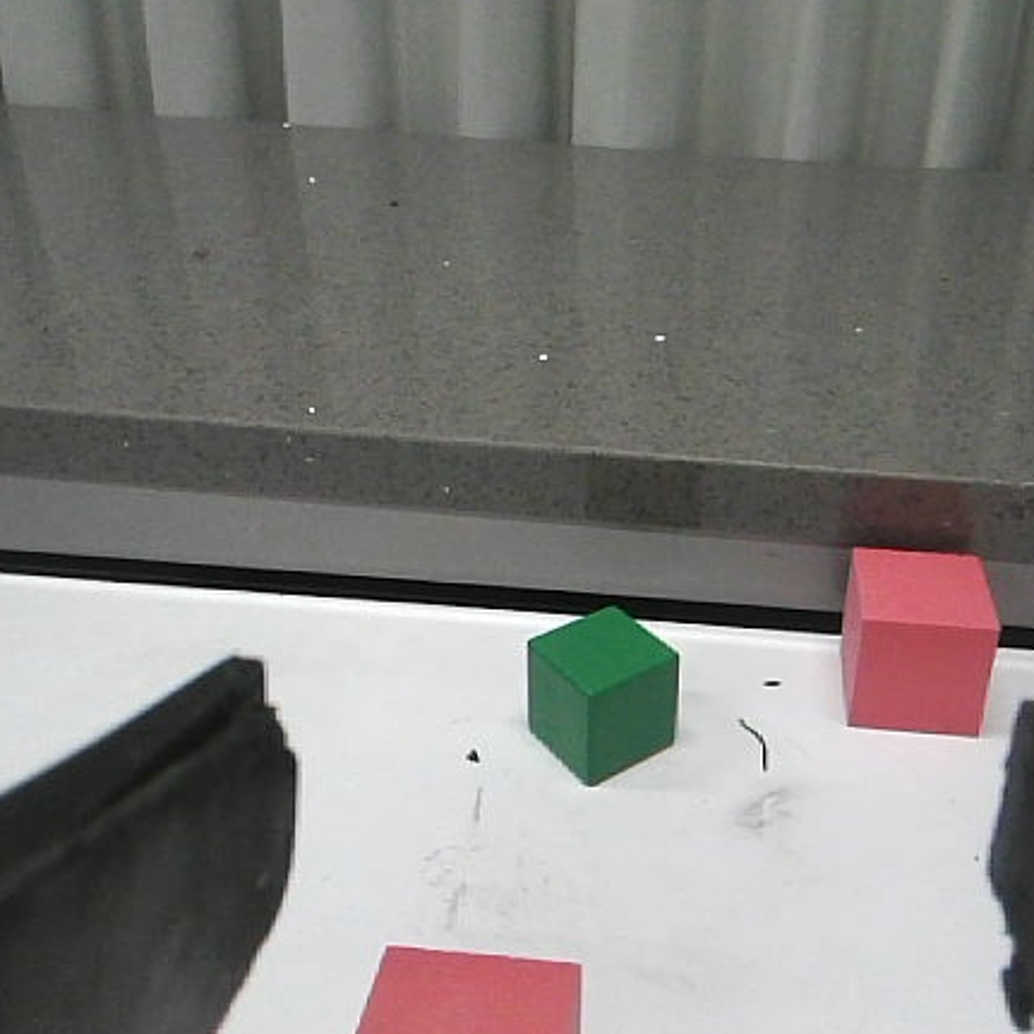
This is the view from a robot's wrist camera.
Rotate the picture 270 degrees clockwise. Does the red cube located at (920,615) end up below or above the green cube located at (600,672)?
above
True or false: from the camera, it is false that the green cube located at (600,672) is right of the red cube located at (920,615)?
true
